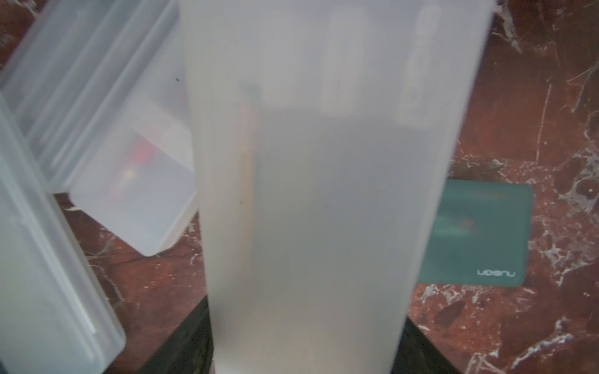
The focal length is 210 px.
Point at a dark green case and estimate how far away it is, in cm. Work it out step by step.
Location: (477, 250)
Endpoints: (472, 284), (479, 182)
Apparent size = √((479 - 472)² + (284 - 182)²) = 102 px
Real size ≈ 6.8 cm
Depth = focal length · real size / apparent size = 210 · 6.8 / 102 = 14.0 cm
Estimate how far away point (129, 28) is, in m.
0.153
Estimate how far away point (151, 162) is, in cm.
14.3
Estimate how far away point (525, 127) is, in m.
0.171
